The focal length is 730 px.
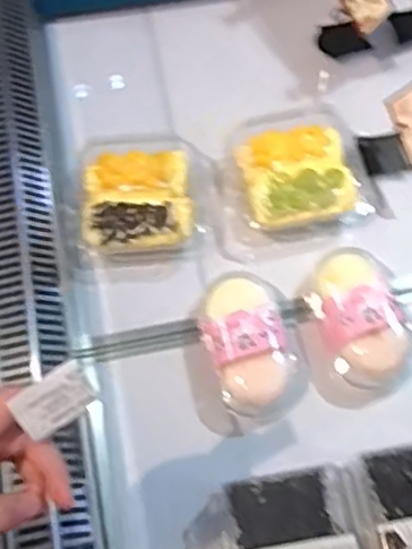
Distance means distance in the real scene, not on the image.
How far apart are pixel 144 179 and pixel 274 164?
14.1 centimetres

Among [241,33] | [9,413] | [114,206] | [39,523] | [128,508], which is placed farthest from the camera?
[241,33]

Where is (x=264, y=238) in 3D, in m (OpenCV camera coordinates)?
(0.064, -0.040, 0.805)

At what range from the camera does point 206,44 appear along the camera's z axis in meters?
0.921

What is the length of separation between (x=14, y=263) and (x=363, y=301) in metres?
0.341

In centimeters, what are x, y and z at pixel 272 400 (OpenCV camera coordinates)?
(6.4, 12.2, 71.5)

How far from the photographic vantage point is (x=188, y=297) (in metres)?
0.806

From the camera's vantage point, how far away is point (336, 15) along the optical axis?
0.892m

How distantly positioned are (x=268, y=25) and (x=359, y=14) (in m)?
0.128

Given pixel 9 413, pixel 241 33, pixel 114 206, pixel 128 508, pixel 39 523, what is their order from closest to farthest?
pixel 9 413 → pixel 39 523 → pixel 128 508 → pixel 114 206 → pixel 241 33

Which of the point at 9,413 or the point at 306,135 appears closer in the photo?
the point at 9,413

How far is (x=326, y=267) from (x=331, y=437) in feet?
0.556

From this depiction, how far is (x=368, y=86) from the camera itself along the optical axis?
0.895 metres

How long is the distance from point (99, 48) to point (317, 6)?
0.921 feet

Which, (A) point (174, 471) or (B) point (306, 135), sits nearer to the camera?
(A) point (174, 471)

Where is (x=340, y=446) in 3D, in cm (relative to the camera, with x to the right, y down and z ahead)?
(13.0, 16.7, 72.1)

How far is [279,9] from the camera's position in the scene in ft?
3.034

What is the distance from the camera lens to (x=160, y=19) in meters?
0.932

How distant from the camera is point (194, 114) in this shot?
896 millimetres

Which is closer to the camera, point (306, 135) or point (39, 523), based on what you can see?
point (39, 523)

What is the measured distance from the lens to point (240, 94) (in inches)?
35.09

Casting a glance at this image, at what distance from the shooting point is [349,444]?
2.367 ft

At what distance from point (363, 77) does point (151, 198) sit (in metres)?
0.324
